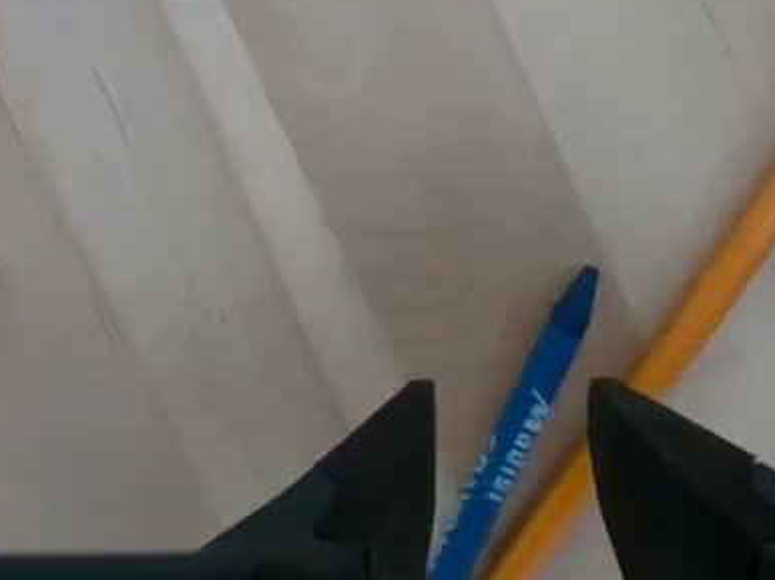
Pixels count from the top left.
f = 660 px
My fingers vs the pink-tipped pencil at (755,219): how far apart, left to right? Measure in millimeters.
The left/right displacement of the pink-tipped pencil at (755,219) relative to the tool tip is 47 millimeters to the right.
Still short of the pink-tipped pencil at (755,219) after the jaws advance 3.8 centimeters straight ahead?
No.
